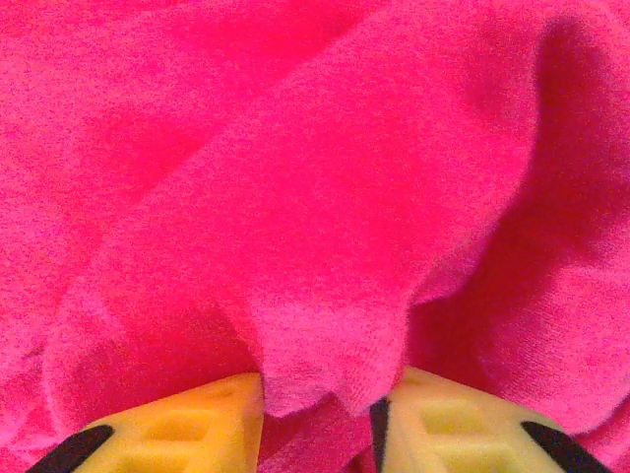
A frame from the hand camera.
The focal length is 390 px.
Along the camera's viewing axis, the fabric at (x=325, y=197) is 9cm out.
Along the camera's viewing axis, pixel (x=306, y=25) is 10cm out.
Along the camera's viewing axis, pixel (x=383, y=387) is 8cm out.
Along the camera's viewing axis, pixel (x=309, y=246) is 9cm out.
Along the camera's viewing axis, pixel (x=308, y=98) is 9cm out.
